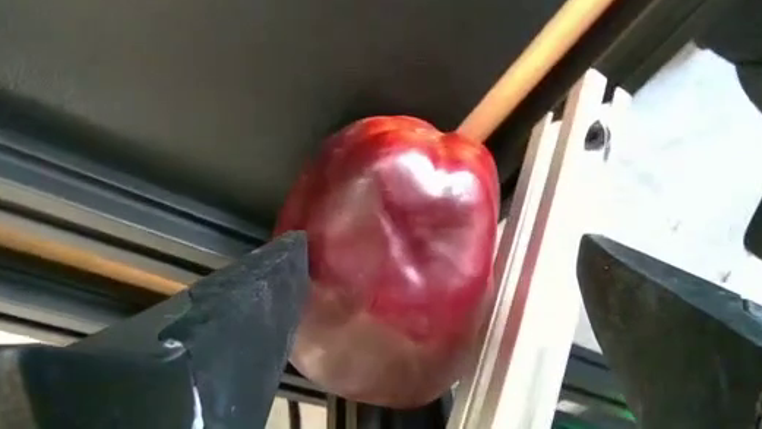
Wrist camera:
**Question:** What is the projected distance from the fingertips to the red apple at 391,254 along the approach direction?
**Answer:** 0.6 inches.

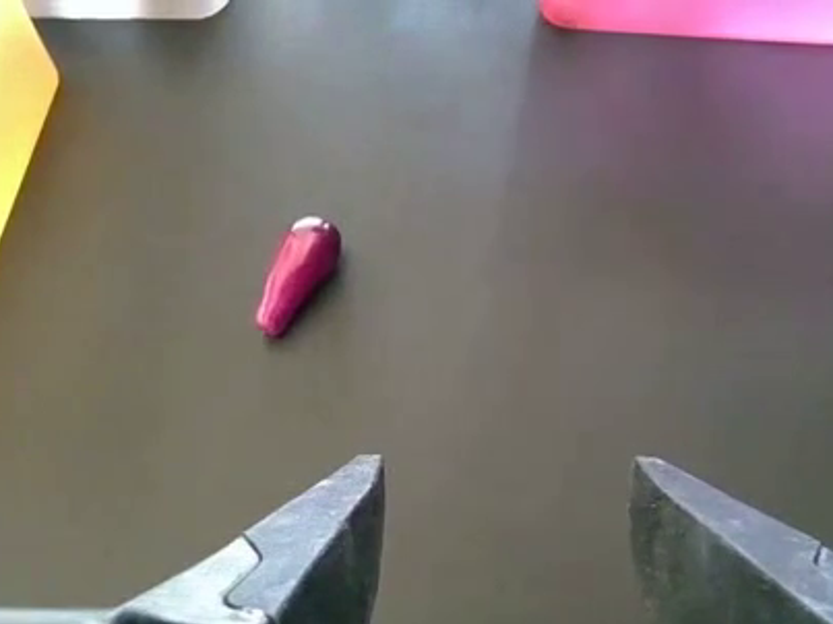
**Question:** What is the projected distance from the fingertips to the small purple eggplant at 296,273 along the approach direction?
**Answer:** 7.7 inches.

